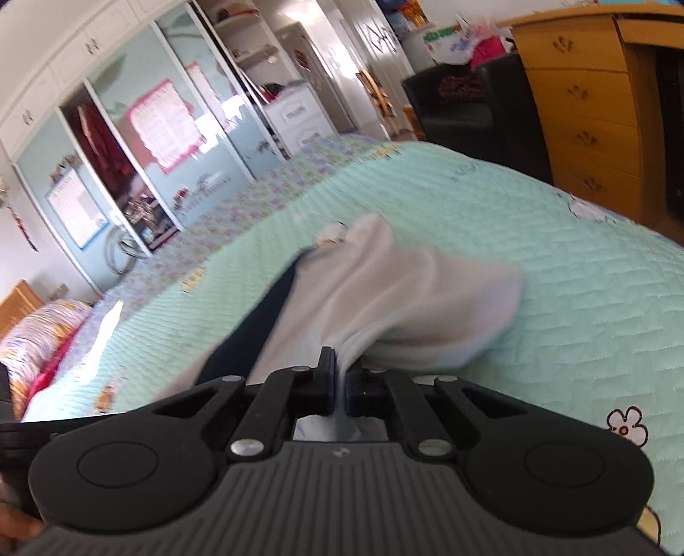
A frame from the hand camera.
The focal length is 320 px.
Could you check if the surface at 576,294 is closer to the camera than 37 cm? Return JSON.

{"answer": true}

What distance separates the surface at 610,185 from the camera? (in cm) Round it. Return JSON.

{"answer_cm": 71}

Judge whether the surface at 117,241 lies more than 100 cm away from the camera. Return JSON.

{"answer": true}

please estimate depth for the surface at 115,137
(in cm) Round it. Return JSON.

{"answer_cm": 176}

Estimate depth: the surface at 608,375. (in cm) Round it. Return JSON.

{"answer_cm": 14}

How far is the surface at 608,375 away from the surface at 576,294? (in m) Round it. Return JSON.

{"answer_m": 0.08}

